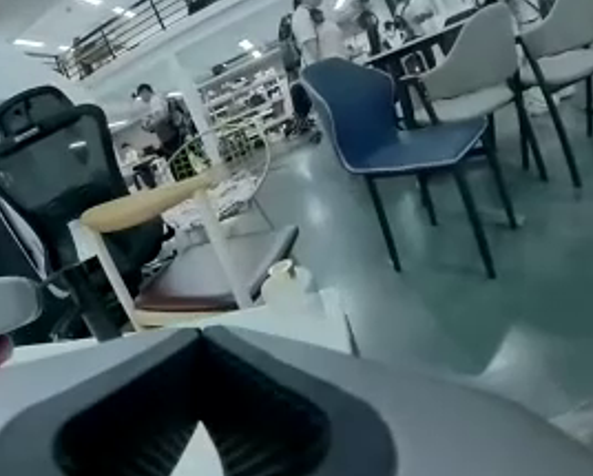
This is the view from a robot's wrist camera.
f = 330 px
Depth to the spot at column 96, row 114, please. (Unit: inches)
The depth is 37.2 inches.
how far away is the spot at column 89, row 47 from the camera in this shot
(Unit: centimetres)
The spot at column 89, row 47 sits about 491.0 centimetres away.
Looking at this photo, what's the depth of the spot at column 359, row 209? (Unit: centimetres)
Around 198.7 centimetres.
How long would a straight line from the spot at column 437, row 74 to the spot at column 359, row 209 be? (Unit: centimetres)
I get 94.8 centimetres.
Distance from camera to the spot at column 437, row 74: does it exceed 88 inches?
No.
